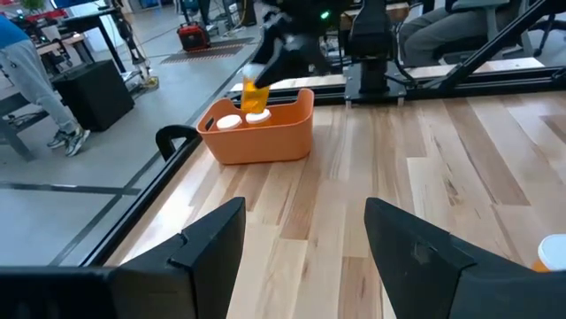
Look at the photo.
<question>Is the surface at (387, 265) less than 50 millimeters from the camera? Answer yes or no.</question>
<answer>no</answer>
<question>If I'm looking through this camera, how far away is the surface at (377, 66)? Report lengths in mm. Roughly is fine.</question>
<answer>Looking through the camera, the surface at (377, 66) is about 581 millimeters away.</answer>
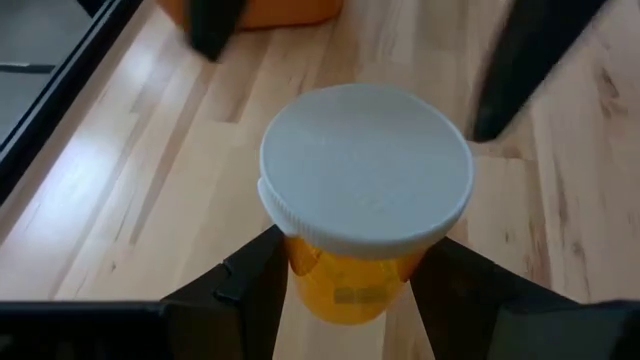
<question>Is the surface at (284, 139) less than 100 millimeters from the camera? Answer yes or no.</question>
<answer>yes</answer>
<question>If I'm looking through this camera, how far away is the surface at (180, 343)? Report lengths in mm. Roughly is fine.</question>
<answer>Looking through the camera, the surface at (180, 343) is about 39 millimeters away.</answer>
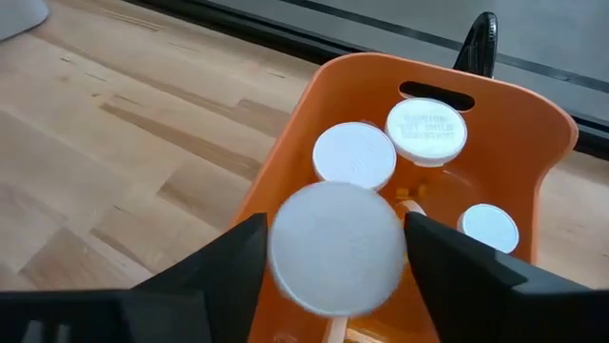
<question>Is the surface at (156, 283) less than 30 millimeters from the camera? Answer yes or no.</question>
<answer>no</answer>
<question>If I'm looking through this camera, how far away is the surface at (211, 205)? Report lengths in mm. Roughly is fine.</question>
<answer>Looking through the camera, the surface at (211, 205) is about 236 millimeters away.</answer>
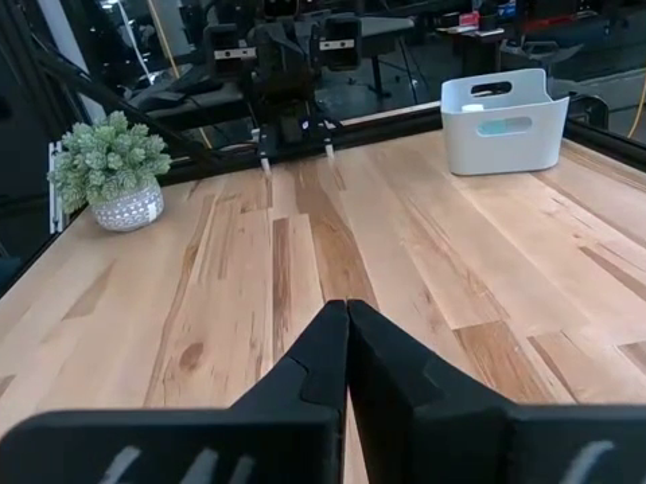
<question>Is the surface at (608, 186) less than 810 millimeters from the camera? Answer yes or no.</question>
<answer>yes</answer>
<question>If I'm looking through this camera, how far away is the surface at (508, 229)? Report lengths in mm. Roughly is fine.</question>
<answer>Looking through the camera, the surface at (508, 229) is about 426 millimeters away.</answer>
